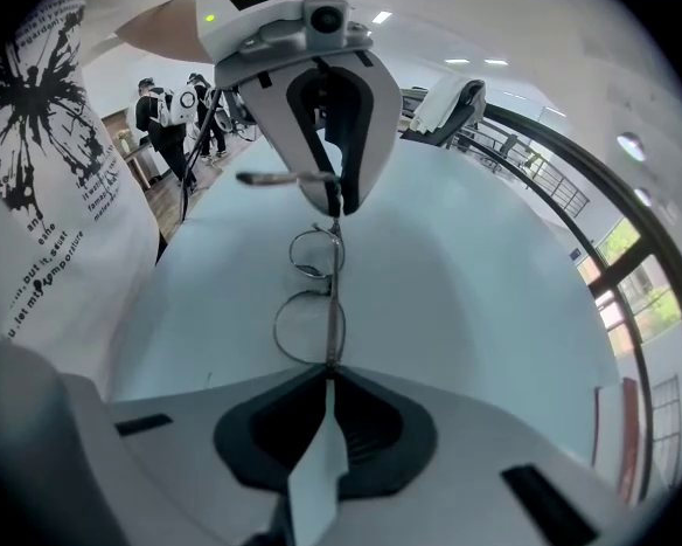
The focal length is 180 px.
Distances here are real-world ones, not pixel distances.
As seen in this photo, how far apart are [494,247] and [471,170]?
40.6cm

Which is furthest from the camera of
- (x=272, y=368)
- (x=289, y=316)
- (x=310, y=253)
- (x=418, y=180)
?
(x=418, y=180)

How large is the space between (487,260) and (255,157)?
49.0 centimetres

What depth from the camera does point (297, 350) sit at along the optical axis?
0.123 metres

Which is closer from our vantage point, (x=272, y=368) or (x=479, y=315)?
(x=272, y=368)

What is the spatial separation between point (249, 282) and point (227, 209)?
0.466ft

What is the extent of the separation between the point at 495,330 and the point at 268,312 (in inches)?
8.66

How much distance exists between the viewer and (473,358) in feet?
0.410

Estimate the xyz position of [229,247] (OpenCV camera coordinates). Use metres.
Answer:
(-0.125, -0.030, 0.178)

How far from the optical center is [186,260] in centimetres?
16.4

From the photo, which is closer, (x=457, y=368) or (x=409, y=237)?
(x=457, y=368)

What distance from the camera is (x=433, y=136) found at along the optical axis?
2.334 feet

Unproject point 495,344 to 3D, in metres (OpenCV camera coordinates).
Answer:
(0.151, 0.067, 0.132)

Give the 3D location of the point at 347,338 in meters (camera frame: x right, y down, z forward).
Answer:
(0.005, 0.051, 0.132)

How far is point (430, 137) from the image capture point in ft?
2.397

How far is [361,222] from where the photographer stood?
0.217m

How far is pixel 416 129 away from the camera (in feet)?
2.673

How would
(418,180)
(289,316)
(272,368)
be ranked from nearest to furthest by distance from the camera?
(272,368)
(289,316)
(418,180)

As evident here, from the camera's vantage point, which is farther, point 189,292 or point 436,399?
point 189,292

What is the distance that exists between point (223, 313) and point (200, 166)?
3054mm

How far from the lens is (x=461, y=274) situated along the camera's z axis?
18.0 cm

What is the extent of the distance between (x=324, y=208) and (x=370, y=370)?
11.7 cm

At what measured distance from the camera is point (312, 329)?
0.136 m
